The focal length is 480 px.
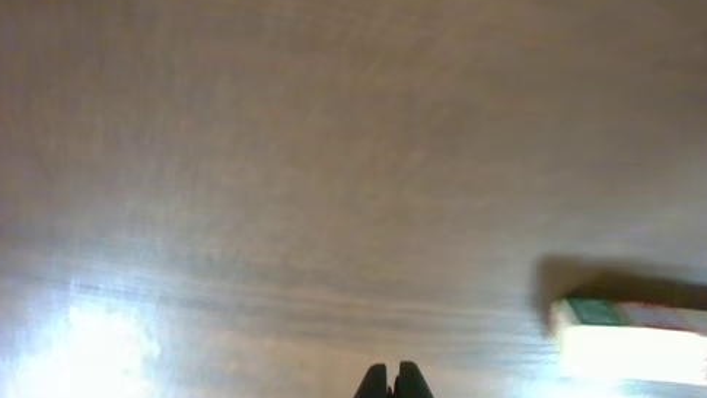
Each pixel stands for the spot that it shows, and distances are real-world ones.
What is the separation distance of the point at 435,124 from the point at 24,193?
223mm

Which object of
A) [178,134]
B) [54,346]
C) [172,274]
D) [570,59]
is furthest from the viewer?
[54,346]

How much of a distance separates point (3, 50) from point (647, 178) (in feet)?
1.078

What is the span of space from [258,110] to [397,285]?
4.66 inches

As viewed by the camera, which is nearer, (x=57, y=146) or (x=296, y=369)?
(x=57, y=146)

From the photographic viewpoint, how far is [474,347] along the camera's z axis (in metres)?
0.270

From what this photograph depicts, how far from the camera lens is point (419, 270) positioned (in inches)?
10.20

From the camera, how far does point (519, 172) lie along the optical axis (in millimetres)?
238

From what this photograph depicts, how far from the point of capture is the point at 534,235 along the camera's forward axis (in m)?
0.247

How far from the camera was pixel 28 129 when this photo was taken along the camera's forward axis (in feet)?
0.852

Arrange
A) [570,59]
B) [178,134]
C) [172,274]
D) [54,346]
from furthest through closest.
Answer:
1. [54,346]
2. [172,274]
3. [178,134]
4. [570,59]

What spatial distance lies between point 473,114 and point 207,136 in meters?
0.135

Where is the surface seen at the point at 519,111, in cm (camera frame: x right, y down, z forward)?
(8.2, -4.3, 23.0)

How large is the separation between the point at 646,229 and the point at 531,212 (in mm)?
64

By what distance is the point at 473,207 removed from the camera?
0.807ft

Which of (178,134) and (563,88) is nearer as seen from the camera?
(563,88)

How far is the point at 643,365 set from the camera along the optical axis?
228mm

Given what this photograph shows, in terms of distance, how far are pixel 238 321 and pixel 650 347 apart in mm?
226

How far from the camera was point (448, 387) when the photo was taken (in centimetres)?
27.9

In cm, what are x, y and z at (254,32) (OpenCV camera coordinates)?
(-4.7, -7.9, 23.4)

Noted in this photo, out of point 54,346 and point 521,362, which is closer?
point 521,362

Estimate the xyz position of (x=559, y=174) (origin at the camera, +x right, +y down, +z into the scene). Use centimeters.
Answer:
(10.6, -1.3, 23.6)

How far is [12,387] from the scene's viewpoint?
12.22 inches
